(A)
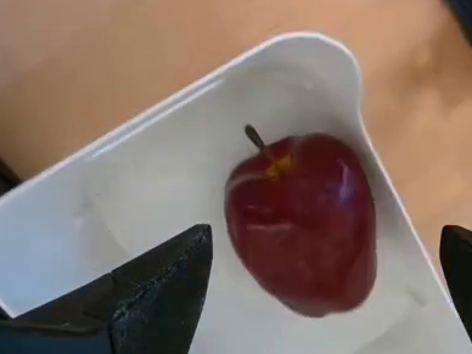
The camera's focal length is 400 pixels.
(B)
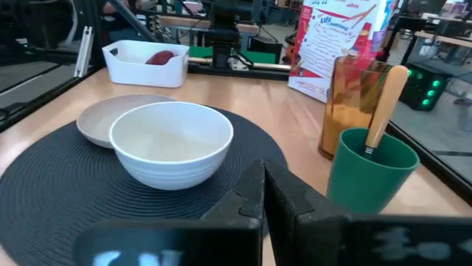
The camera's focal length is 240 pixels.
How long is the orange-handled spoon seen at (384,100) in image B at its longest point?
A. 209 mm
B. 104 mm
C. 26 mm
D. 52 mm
B.
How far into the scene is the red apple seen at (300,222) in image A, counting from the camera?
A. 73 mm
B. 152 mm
B.
